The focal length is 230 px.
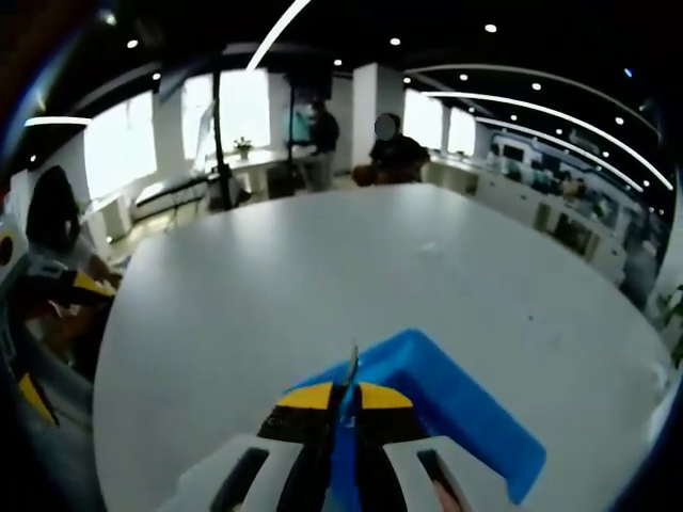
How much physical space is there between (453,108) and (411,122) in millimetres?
1491

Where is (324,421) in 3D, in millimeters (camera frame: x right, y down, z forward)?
(-7, 52, 66)

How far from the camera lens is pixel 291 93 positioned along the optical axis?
1.295m

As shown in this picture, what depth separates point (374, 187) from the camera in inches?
32.56

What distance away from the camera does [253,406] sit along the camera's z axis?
0.548 feet

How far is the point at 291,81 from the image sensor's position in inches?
47.23

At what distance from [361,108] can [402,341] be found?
13.190 ft

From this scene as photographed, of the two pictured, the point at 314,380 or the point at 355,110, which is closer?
the point at 314,380

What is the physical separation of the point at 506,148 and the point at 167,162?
6562 mm

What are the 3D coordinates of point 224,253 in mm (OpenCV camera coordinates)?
(-229, -37, 392)

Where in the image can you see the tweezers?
(351, 373)

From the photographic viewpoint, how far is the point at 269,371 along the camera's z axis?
0.661 feet

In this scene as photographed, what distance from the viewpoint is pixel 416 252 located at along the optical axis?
0.408 metres

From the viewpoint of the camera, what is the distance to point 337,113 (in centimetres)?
340.1

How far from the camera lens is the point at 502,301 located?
0.963 feet

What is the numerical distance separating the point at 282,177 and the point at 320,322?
2.587 meters

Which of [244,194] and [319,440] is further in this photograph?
[244,194]

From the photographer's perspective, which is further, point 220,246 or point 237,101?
point 237,101
